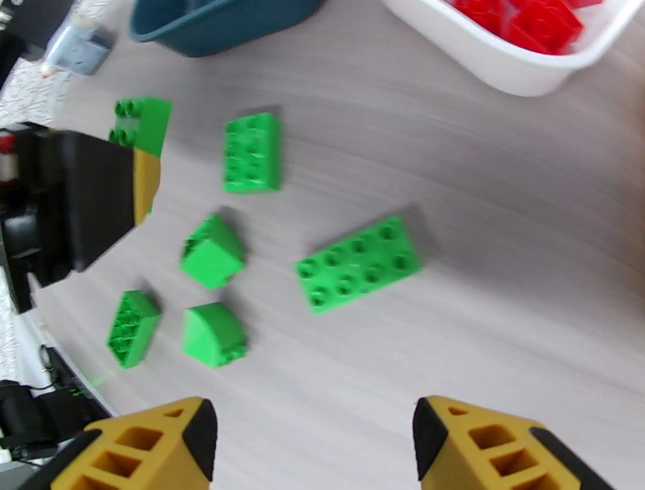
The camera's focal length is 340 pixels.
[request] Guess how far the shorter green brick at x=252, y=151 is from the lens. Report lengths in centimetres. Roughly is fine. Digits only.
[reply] 20
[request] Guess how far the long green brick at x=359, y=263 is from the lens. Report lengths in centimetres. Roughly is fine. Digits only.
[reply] 17
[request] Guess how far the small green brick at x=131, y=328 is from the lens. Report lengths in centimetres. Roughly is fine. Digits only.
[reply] 24
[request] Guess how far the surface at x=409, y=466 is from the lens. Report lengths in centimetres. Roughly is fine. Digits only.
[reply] 18
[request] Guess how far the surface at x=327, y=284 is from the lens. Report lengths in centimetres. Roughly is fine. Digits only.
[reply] 18
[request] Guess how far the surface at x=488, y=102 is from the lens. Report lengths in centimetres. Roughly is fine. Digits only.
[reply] 16
